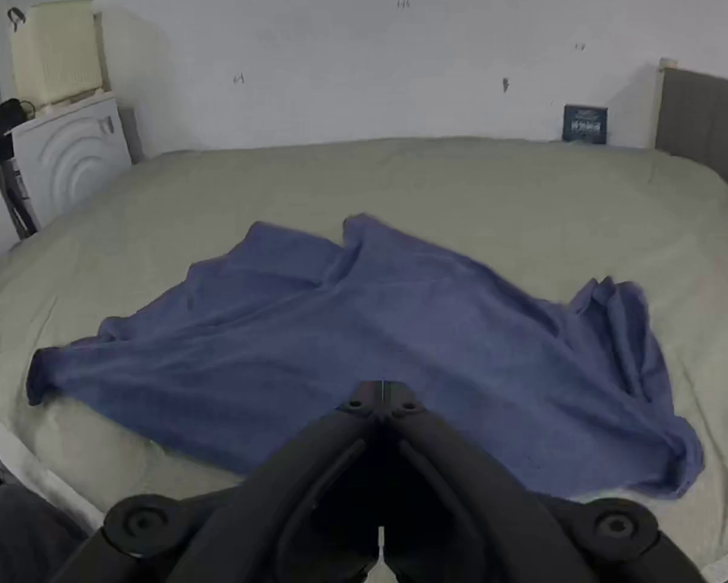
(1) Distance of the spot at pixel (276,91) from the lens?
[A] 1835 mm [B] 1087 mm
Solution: [B] 1087 mm
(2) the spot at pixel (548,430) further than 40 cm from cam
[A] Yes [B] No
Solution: [B] No
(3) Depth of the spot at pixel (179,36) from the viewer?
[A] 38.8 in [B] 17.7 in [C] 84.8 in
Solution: [A] 38.8 in
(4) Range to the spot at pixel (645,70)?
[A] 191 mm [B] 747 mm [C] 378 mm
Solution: [B] 747 mm
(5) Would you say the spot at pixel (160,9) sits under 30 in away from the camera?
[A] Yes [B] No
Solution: [B] No
